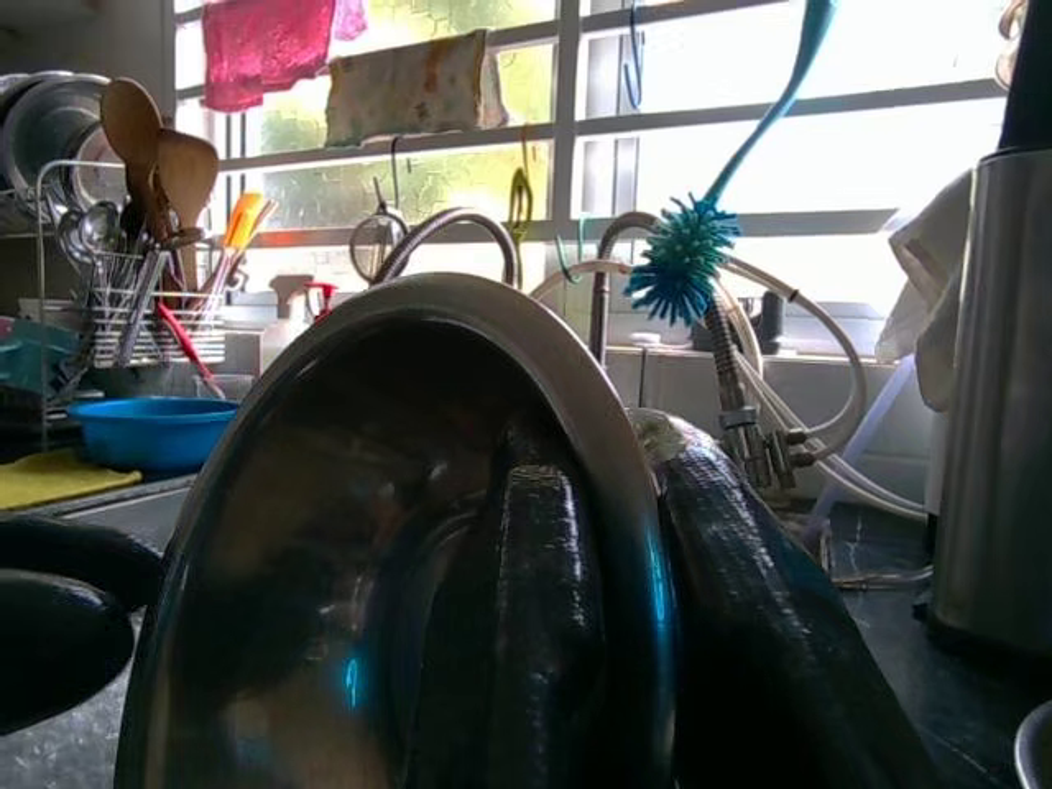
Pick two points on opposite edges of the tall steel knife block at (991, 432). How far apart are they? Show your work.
Actual size ≈ 23.6 cm
Opposite edges: (991, 156), (991, 641)
Size in the image = 641 − 156 = 485 px
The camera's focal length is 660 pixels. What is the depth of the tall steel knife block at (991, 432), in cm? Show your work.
Depth = focal length × actual size / size in the image = 660 × 23.6 / 485 = 32.1 cm
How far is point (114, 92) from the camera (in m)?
0.698
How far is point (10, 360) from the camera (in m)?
0.753
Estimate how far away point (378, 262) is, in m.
0.805
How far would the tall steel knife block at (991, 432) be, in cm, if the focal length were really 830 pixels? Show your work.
Depth = focal length × actual size / size in the image = 830 × 23.6 / 485 = 40.4 cm
